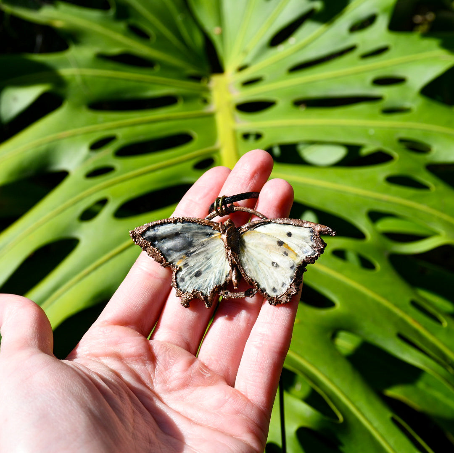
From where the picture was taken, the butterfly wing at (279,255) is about 24.6 centimeters away.
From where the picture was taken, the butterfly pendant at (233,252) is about 24.5 centimeters away.
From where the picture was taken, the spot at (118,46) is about 31.9 centimeters away.
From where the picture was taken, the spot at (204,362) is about 24.0 centimeters away.
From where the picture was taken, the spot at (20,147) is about 28.2 centimeters away.
